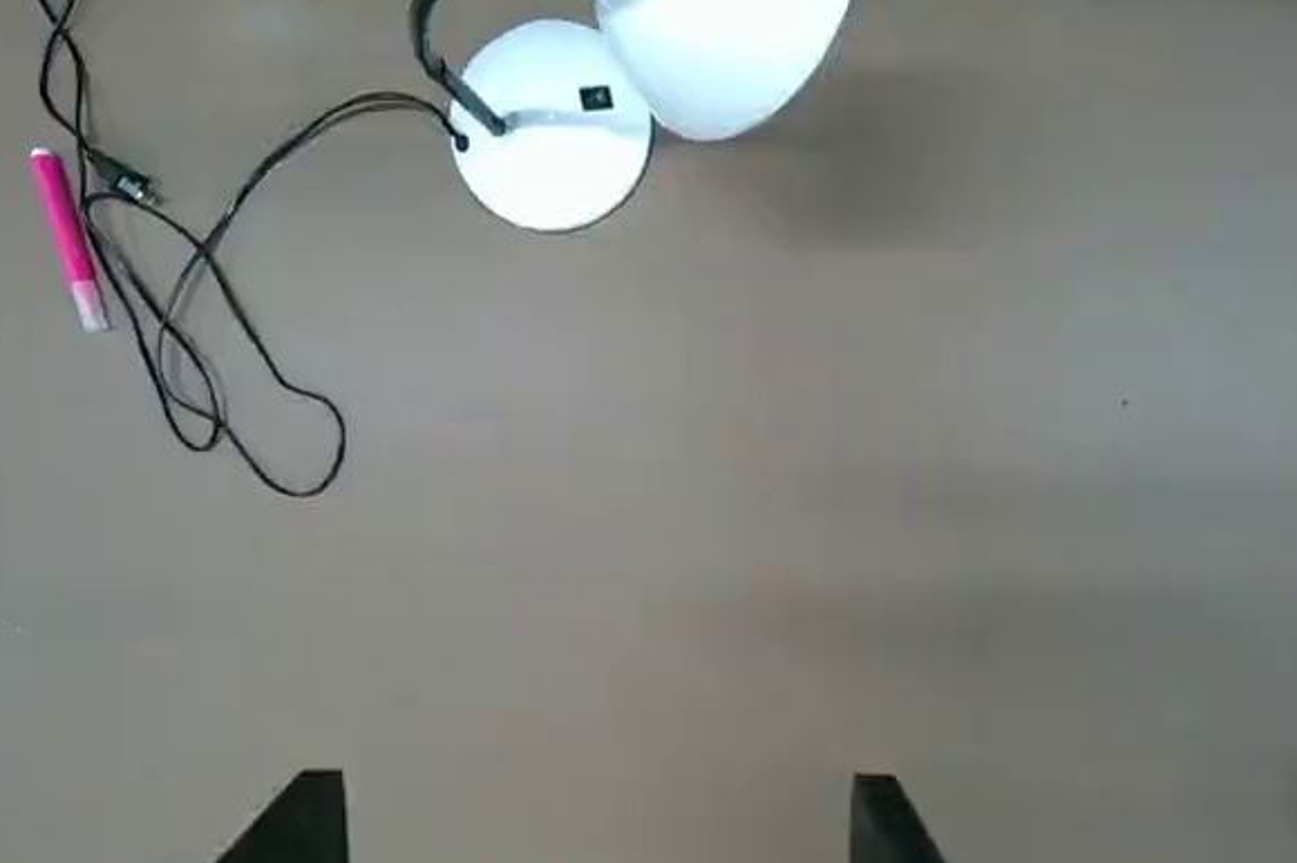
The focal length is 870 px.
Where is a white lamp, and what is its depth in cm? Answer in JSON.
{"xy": [707, 41], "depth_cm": 31.6}
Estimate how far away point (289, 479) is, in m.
0.641
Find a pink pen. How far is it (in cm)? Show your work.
Location: (48, 168)
Edges: (42, 149), (98, 330)
Apparent size = √((98 − 42)² + (330 − 149)²) = 189 px
Real size ≈ 13.2 cm
Distance from the camera = focal length × real size ÷ apparent size = 870 × 13.2 ÷ 189 = 60.8 cm
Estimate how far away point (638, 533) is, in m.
0.627
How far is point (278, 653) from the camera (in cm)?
65.7
